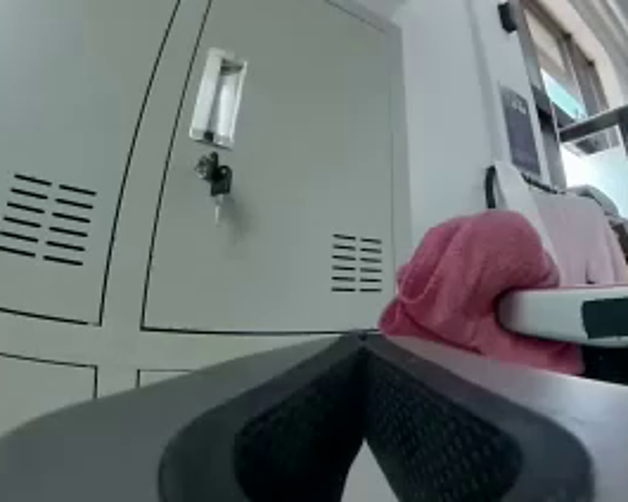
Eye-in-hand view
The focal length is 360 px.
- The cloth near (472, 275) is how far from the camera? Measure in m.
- 0.174 m
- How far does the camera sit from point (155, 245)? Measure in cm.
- 29.2 cm
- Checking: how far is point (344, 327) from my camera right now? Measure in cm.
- 37.8 cm
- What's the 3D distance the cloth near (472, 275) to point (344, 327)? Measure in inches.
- 8.6 in
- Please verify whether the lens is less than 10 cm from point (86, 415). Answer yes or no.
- yes
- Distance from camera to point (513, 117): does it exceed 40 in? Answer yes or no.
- yes
